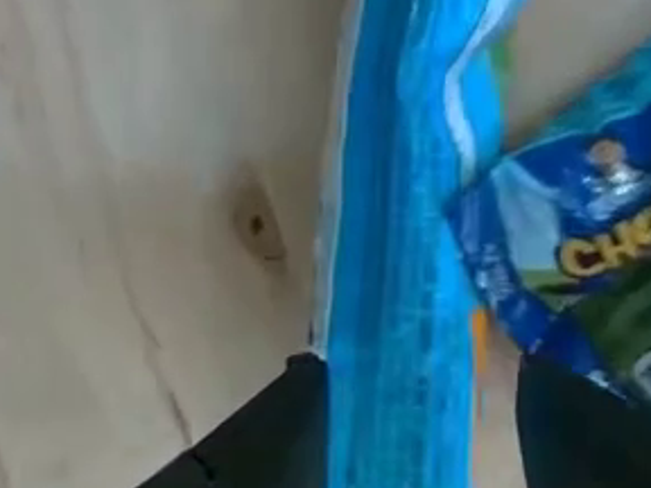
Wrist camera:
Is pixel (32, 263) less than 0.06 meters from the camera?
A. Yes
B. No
B
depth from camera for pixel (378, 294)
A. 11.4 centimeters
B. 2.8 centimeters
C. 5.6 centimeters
A
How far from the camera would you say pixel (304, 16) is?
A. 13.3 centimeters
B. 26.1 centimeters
A
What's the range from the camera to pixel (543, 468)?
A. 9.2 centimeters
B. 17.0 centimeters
A
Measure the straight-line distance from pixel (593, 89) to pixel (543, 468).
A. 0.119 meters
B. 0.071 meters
B
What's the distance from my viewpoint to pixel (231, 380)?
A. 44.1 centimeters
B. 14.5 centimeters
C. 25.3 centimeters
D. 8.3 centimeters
B
